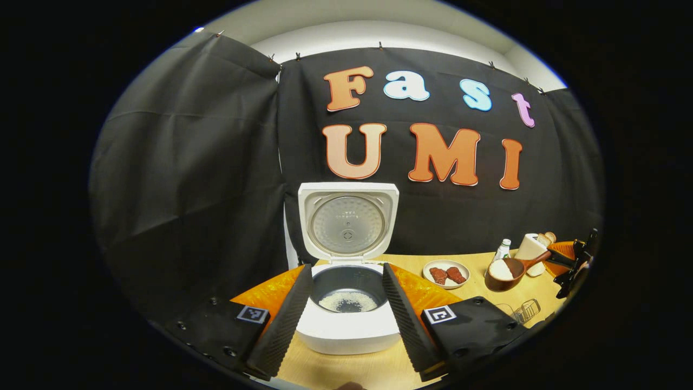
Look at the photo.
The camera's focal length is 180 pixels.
> In this image, which is closer: the small white oval plate seen at (445, 272) or the spot at pixel (313, 249)?
The spot at pixel (313, 249)
> In this image, which is closer: the spot at pixel (364, 88) or the spot at pixel (320, 244)?
The spot at pixel (320, 244)
> In this image, which is closer: the spot at pixel (210, 209) or the spot at pixel (366, 194)?
The spot at pixel (366, 194)
> In this image, which is closer: the spot at pixel (352, 118) or the spot at pixel (364, 303)?
The spot at pixel (364, 303)
